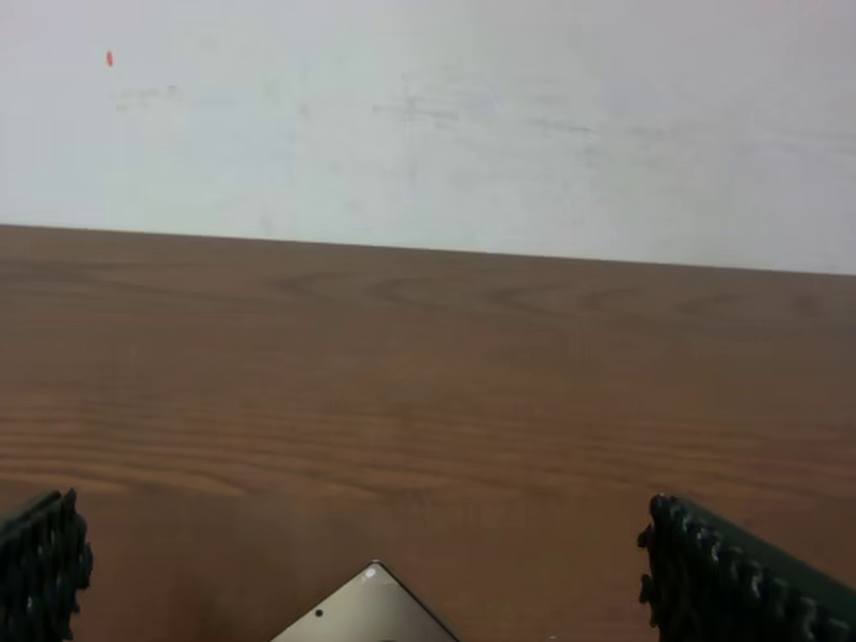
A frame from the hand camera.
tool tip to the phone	0.19 meters.
